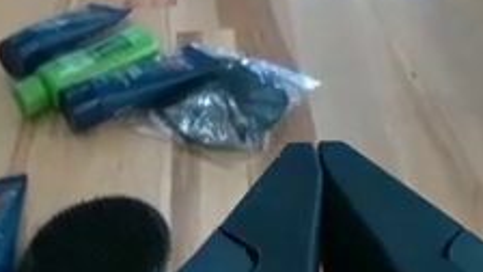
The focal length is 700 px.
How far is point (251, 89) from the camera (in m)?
0.457
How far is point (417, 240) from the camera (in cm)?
7.2
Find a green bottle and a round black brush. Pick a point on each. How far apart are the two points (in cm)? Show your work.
Green bottle: pixel (132, 44), depth ≈ 48.1 cm
Round black brush: pixel (95, 262), depth ≈ 35.1 cm
Gap in the image plane ≈ 11.0 cm
Depth gap = 48.1 − 35.1 = 13.0 cm
Straight-line distance = √(gap in the image plane² + depth gap²) = √(11.0² + 13.0²) = 17.0 cm
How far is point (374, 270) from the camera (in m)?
0.072
